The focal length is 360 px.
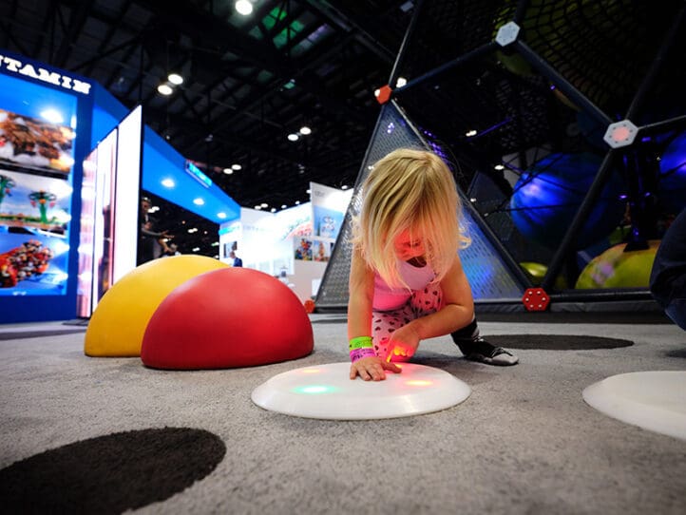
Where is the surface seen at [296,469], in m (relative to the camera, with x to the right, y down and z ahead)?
(-0.07, 0.30, 0.50)

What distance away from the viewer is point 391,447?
1.84ft

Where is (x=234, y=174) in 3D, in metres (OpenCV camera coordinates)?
(-3.85, -2.94, 12.59)

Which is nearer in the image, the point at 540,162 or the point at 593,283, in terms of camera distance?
the point at 593,283

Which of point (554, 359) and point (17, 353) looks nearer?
point (554, 359)

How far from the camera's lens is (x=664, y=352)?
126 cm

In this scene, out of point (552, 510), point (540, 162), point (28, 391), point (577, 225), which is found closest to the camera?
point (552, 510)

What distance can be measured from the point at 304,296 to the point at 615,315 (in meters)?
5.35

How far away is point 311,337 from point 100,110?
563 centimetres

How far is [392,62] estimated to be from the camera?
20.4 ft

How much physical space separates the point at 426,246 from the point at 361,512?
73 centimetres

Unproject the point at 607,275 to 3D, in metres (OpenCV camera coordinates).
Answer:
(2.06, 0.14, 2.76)

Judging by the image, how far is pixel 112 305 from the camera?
171 centimetres

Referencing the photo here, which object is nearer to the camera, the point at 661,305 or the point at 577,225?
the point at 661,305

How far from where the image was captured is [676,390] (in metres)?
0.70

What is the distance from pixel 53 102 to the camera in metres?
4.86

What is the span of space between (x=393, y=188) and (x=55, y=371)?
1434 millimetres

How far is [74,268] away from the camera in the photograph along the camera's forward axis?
5.02 metres

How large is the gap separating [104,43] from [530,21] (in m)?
7.12

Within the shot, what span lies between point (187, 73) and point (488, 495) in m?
8.59

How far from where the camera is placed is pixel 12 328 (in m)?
3.80

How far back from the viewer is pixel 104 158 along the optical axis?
458 centimetres

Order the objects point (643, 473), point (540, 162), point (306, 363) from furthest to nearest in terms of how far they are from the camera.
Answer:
point (540, 162) > point (306, 363) > point (643, 473)
